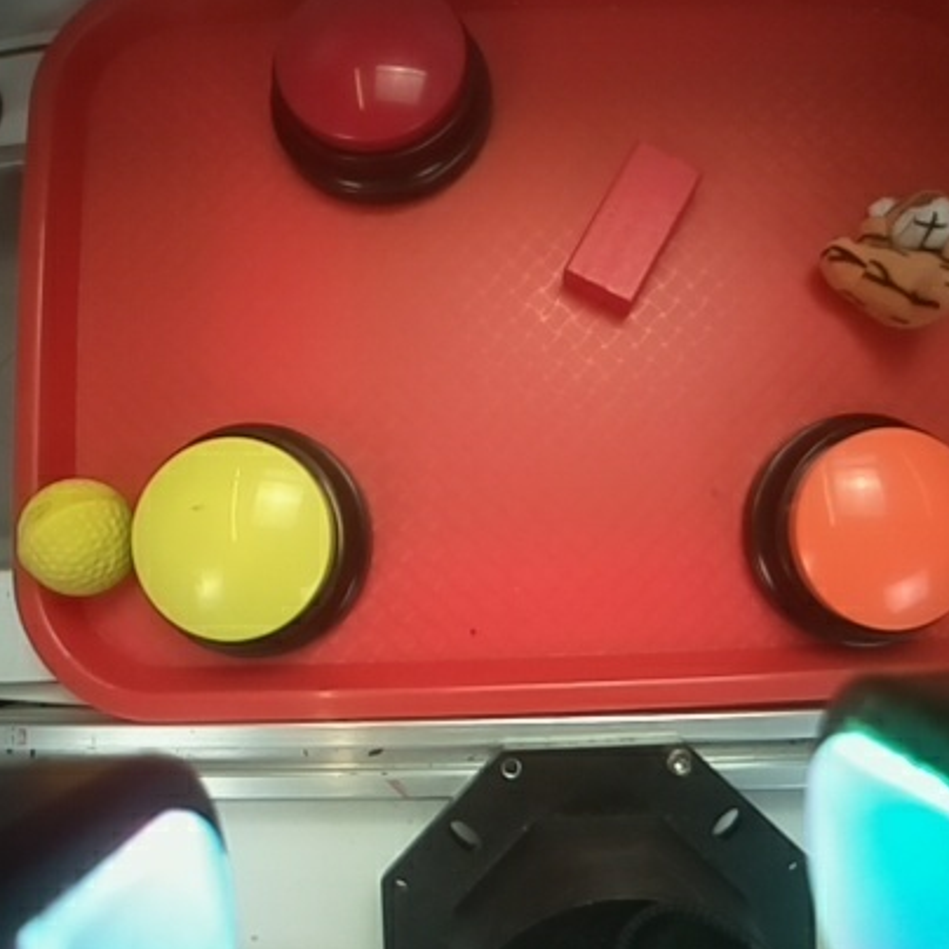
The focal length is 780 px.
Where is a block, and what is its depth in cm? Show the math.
Pixel: (633, 229)
Opposite edges: (589, 304), (670, 156)
Apparent span = sqrt((670 - 589)^2 + (304 - 156)^2) = 169 px
Physical span ≈ 6.2 cm
Depth = focal length * physical span / apparent span = 780 * 6.2 / 169 = 28.6 cm
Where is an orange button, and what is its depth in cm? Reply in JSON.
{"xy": [891, 529], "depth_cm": 25.6}
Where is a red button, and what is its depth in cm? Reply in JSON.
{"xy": [379, 69], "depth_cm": 26.8}
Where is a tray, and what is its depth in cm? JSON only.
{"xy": [520, 630], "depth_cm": 28.6}
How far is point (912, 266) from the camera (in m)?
0.269
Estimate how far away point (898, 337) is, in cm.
29.5
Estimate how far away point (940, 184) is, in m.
0.300
